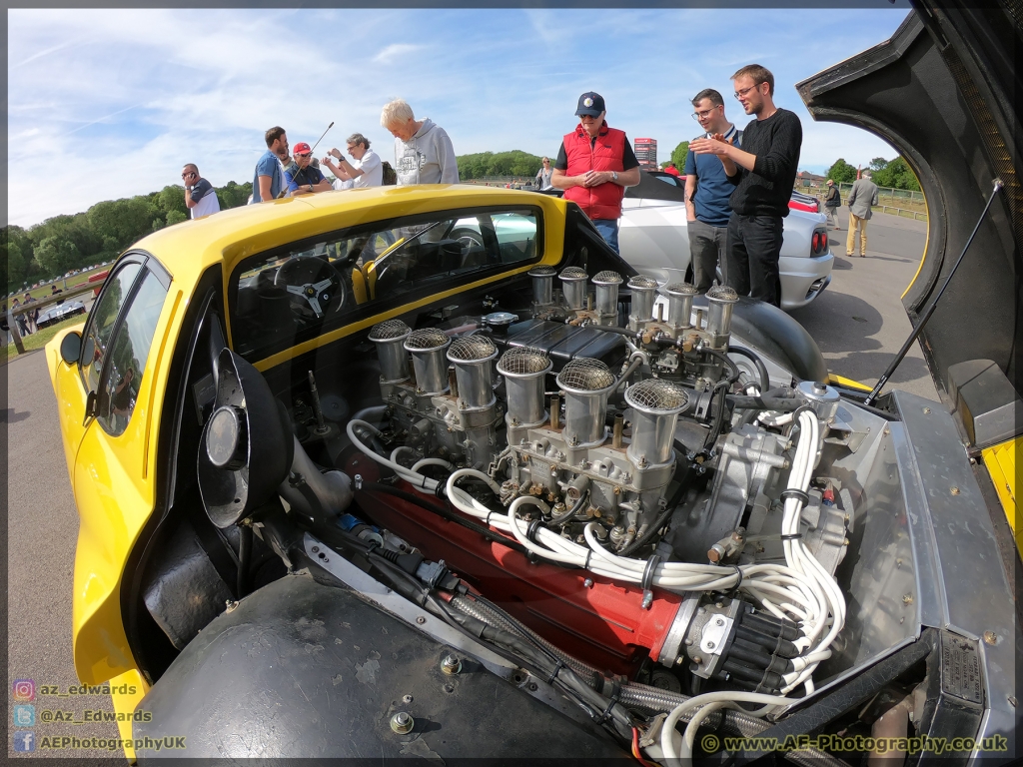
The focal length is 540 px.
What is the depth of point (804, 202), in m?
6.760
